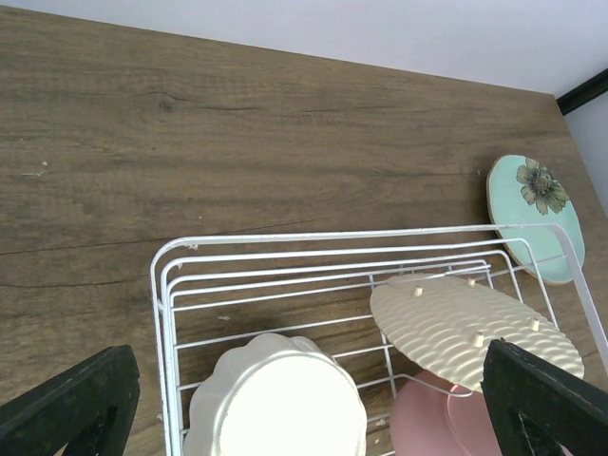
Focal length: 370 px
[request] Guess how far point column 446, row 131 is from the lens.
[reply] The camera is 0.544m from point column 446, row 131.
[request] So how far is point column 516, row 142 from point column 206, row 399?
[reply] Looks like 0.609m.
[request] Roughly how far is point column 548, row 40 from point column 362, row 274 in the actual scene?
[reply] Roughly 0.482m in a straight line.
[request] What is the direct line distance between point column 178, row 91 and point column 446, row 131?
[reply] Straight line: 0.376m.
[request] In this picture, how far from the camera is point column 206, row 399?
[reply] Roughly 0.263m.
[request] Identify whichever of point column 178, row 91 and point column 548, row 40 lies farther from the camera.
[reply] Point column 548, row 40 is further.
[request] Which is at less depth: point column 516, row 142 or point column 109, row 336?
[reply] Pretty sure it's point column 109, row 336.
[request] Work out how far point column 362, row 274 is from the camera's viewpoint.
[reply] About 0.398m.
